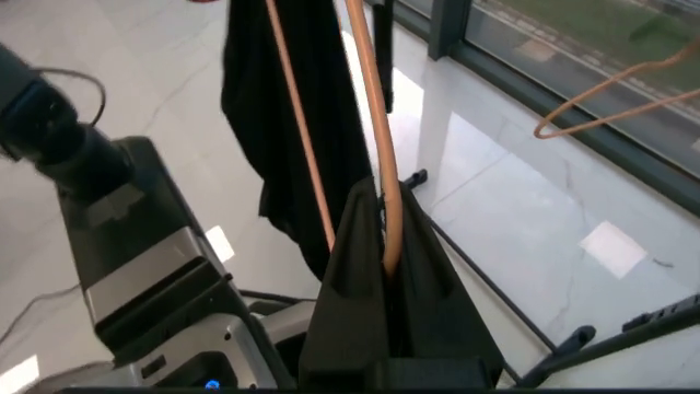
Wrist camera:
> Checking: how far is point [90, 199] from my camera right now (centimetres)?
46.8 cm from the camera.
